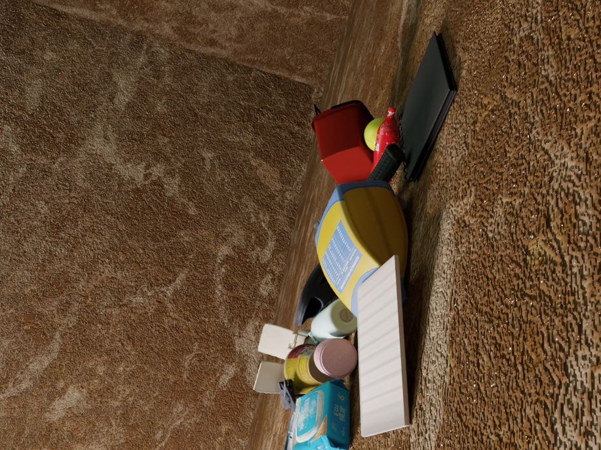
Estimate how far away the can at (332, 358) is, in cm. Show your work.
Edges: (313, 358), (357, 358)
Real span across the line of sight ≈ 7.8 cm
Span in the image = 357 - 313 = 44 px
Focal length ≈ 600 px
Distance from the camera = focal length × real span / span in the image = 600 × 7.8 / 44 = 106.4 cm
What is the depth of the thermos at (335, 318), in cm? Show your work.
Edges: (314, 340), (350, 310)
Real span across the line of sight ≈ 8.9 cm
Span in the image = √((350 - 314)² + (340 - 310)²) = 47 px
Distance from the camera = focal length × real span / span in the image = 600 × 8.9 / 47 = 113.6 cm
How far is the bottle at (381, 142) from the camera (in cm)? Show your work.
Edges: (393, 107), (379, 179)
Real span across the line of sight ≈ 13.4 cm
Span in the image = √((393 - 379)² + (179 - 107)²) = 73 px
Distance from the camera = focal length × real span / span in the image = 600 × 13.4 / 73 = 110.1 cm
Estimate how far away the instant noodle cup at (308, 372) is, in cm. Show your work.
Edges: (294, 348), (315, 387)
Real span across the line of sight ≈ 8.8 cm
Span in the image = √((315 - 294)² + (387 - 348)²) = 44 px
Distance from the camera = focal length × real span / span in the image = 600 × 8.8 / 44 = 120.0 cm
